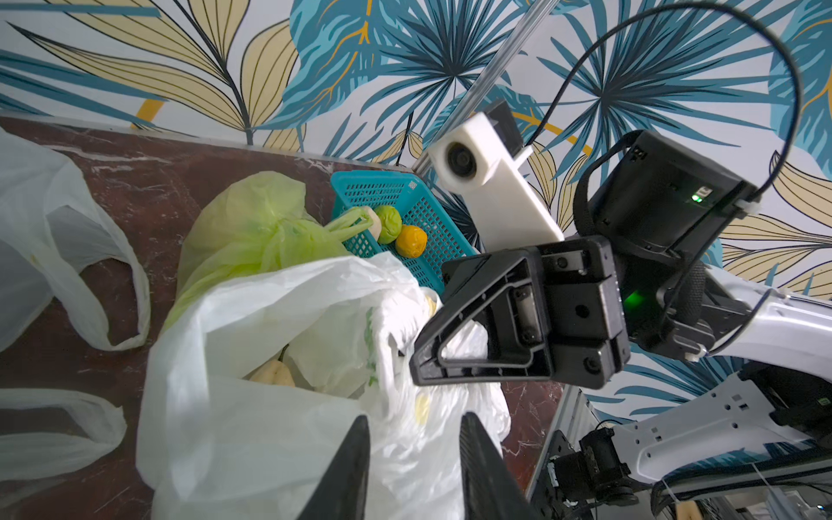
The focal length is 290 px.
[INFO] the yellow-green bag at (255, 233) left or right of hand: left
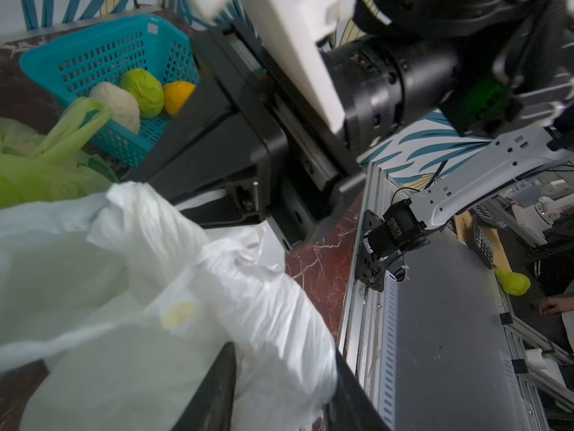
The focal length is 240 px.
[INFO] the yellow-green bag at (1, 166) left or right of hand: left
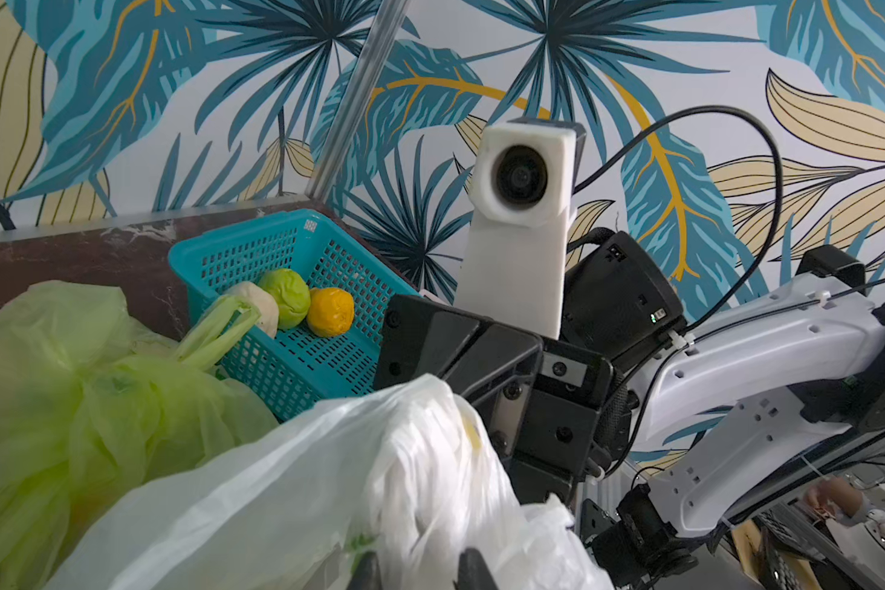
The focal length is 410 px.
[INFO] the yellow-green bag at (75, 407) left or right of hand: left
